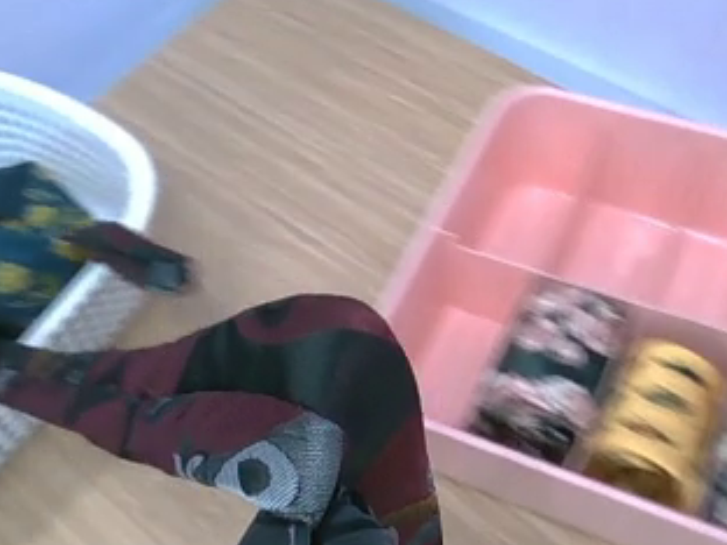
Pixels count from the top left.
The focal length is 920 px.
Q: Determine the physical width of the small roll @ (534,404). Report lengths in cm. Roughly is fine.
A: Approximately 5 cm.
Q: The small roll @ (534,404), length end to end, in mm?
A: Approximately 90 mm.
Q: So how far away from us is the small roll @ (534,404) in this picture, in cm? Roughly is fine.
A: Approximately 45 cm.
